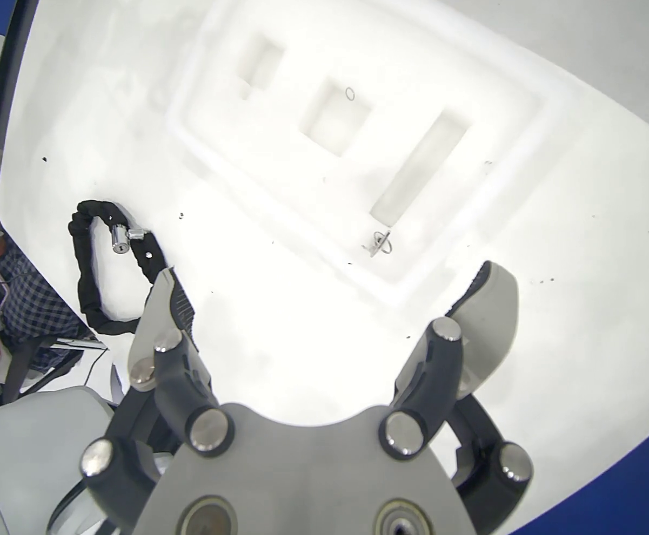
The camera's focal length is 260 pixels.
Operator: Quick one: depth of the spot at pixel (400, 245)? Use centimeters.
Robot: Its depth is about 21.4 centimeters.
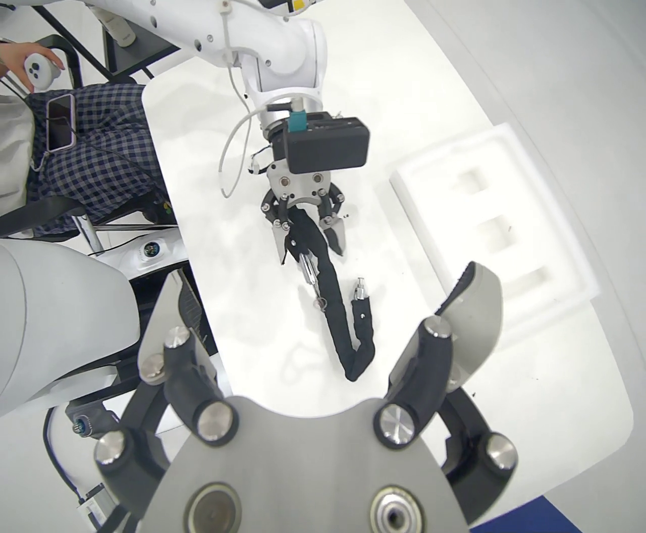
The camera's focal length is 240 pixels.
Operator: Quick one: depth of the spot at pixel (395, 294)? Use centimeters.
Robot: Its depth is about 39.2 centimeters.
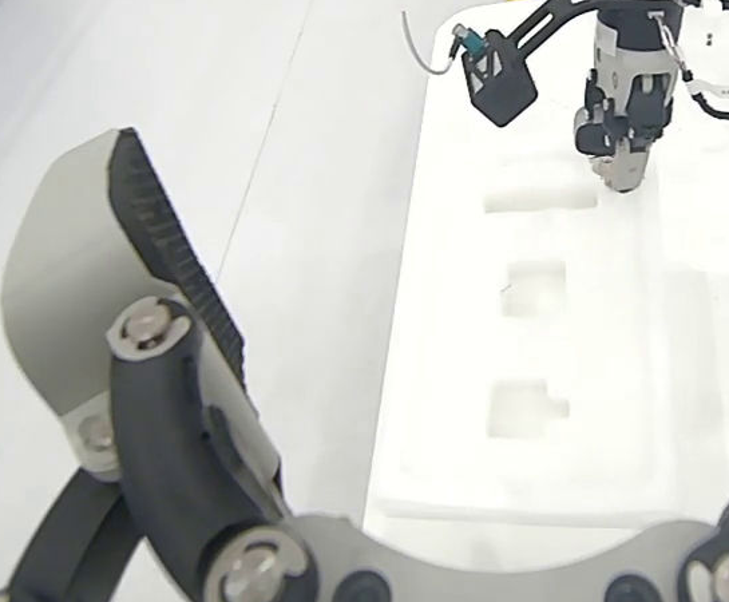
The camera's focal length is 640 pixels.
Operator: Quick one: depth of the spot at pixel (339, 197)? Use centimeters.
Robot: Its depth is about 146.8 centimeters.
